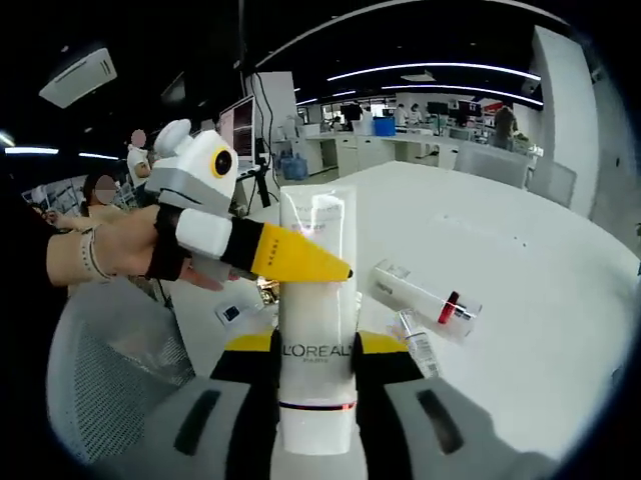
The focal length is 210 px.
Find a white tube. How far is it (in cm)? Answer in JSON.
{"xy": [316, 312], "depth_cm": 10.4}
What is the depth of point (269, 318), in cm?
28.1
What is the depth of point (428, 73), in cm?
316.6
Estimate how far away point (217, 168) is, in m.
0.154
